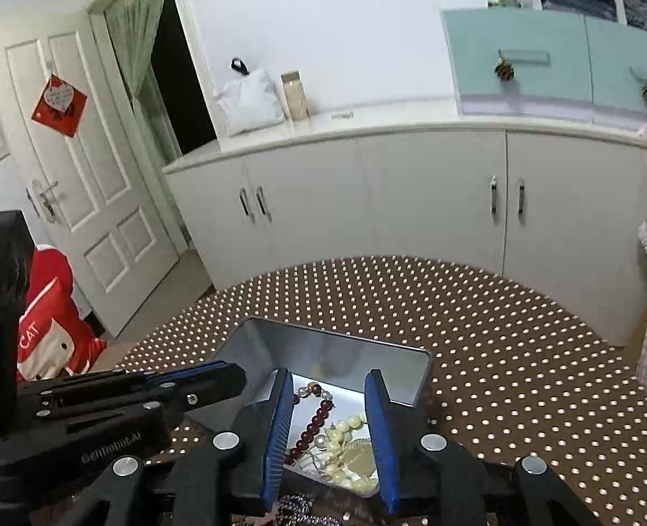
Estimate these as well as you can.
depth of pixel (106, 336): 1619 mm
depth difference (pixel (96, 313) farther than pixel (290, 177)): 584 mm
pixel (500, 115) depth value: 699 mm
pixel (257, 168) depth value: 973 mm
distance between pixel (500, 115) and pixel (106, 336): 2069 mm
